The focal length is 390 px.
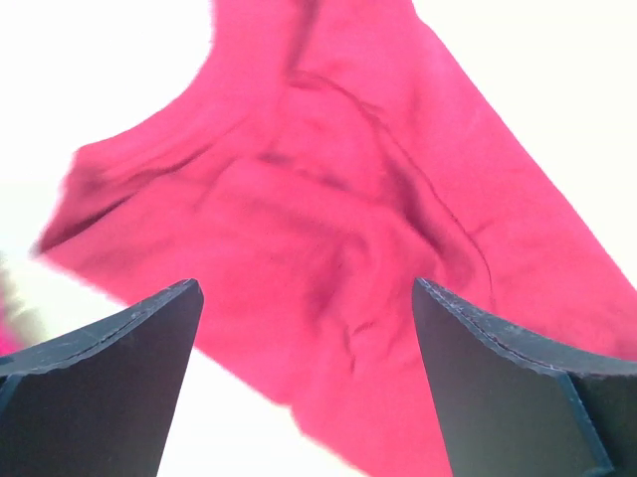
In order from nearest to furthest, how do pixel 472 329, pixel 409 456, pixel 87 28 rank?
pixel 472 329 < pixel 87 28 < pixel 409 456

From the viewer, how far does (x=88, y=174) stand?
24.5 cm

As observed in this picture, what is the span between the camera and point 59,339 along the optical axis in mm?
89

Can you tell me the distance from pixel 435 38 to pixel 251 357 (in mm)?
246

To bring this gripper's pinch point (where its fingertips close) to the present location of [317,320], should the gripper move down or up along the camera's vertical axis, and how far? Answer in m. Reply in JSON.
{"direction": "down", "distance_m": 0.038}

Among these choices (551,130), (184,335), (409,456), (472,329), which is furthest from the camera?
(409,456)

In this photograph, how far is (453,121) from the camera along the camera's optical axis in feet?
0.844

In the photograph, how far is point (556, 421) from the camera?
0.199ft

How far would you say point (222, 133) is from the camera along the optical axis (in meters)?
0.247

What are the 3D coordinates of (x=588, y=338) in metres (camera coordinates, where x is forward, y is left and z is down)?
(0.297, -0.206, 0.073)

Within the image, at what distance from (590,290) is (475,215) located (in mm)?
111

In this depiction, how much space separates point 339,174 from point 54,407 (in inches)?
8.35

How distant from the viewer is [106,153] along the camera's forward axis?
0.800 ft

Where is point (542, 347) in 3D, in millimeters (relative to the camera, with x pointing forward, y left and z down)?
(79, -46, 21)

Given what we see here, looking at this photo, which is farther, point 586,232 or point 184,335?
point 586,232

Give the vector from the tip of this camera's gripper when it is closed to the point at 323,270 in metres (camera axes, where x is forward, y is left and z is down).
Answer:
(0.119, -0.008, 0.002)

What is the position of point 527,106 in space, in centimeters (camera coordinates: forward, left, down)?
(25.9, -13.8, -9.2)

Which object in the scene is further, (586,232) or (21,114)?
(586,232)

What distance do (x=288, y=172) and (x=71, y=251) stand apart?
0.498 feet

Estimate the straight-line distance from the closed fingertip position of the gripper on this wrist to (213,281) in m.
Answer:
0.133

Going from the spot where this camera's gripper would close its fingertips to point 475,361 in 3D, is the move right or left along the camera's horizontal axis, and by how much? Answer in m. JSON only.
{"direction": "right", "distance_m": 0.042}

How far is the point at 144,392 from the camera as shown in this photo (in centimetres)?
10.4

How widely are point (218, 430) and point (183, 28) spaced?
27.5cm

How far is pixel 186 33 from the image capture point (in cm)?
23.5

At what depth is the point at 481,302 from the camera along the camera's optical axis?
278 mm

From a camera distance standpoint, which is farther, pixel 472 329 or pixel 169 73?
pixel 169 73

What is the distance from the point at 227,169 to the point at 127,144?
64 millimetres
